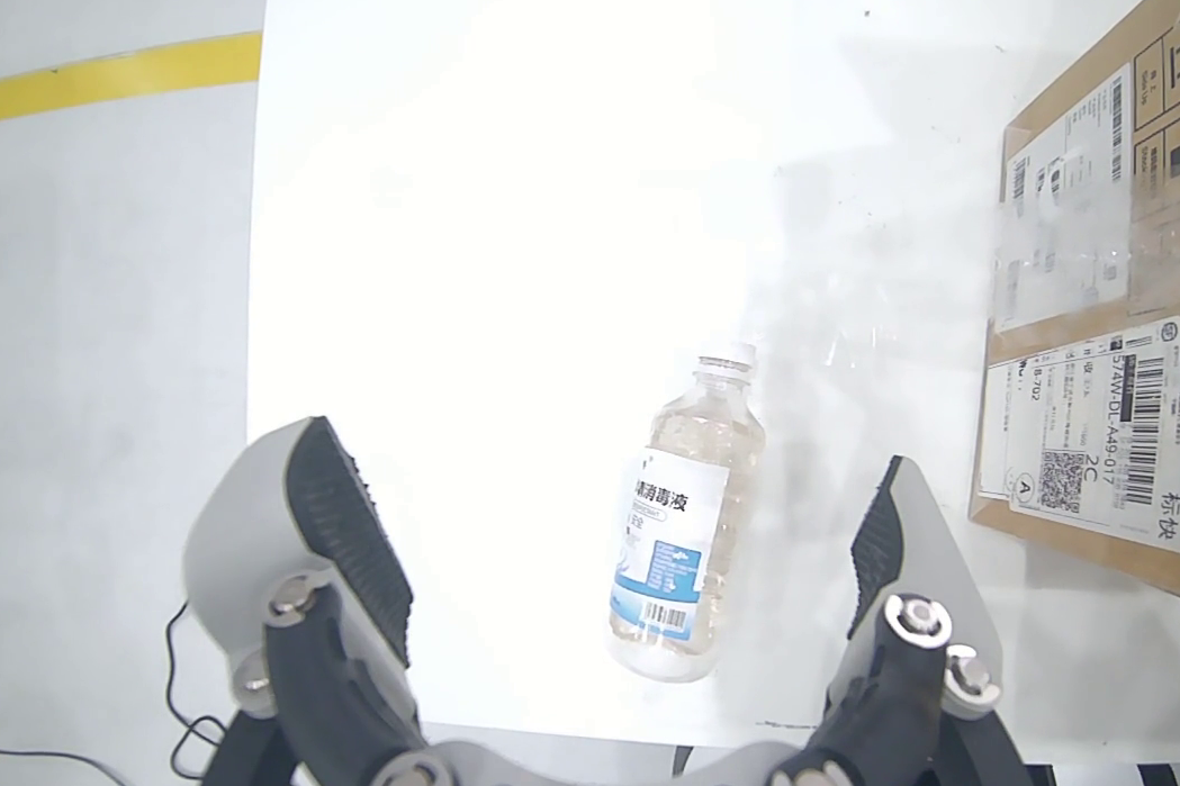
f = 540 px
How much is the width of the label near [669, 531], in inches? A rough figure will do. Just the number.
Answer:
2
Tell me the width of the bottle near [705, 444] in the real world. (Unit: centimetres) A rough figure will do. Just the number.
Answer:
6
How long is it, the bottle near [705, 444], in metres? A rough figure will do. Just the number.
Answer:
0.18
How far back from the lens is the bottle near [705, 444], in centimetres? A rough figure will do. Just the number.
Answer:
27
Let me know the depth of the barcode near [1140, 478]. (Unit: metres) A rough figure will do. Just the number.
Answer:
0.19
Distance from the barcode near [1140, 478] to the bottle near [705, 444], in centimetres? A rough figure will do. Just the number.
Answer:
17
